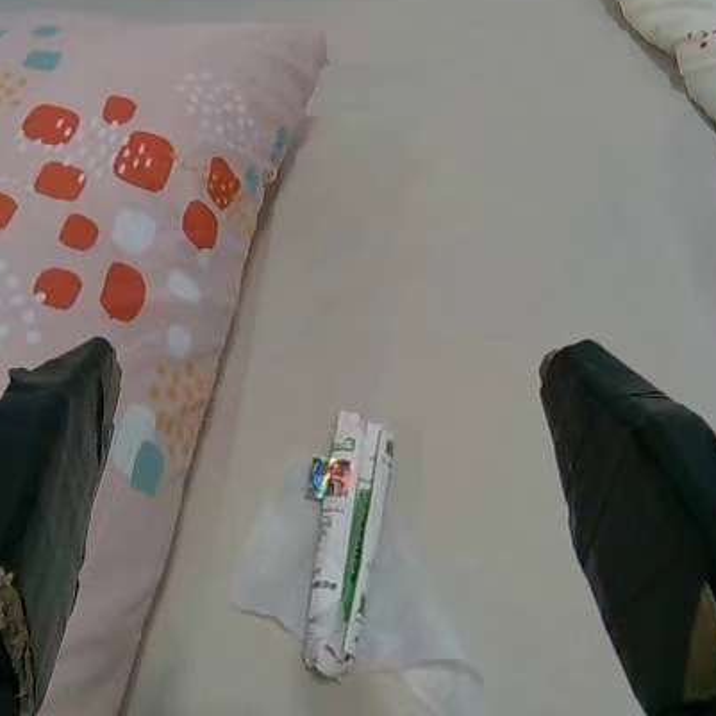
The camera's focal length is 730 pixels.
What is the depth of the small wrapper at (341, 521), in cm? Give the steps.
True size ~ 14.4 cm
Endpoints: (314, 671), (361, 416)
Size in pixels = sqrt((361 - 314)**2 + (671 - 416)**2) = 259 px
Depth = focal length * true size / size in pixels = 730 * 14.4 / 259 = 40.6 cm
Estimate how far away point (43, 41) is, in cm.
49.4
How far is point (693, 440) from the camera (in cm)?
7.6
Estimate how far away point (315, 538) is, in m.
0.389
